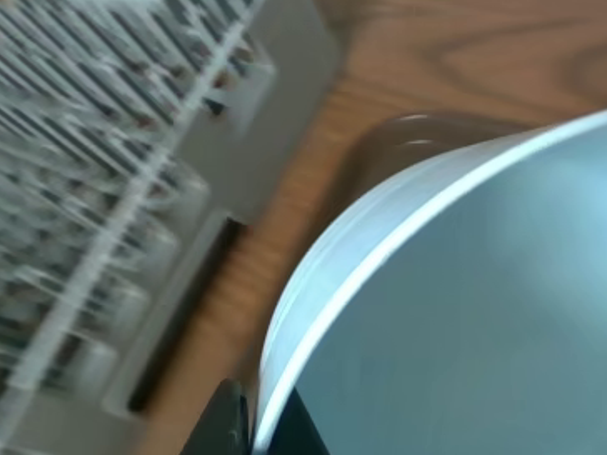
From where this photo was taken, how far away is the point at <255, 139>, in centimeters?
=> about 37.1 cm
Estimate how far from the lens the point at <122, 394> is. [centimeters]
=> about 33.2 cm
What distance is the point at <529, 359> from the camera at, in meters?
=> about 0.133 m
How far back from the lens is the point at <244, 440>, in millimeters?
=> about 74 mm
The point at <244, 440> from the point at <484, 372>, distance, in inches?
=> about 3.1 in
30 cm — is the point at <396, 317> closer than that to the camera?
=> yes
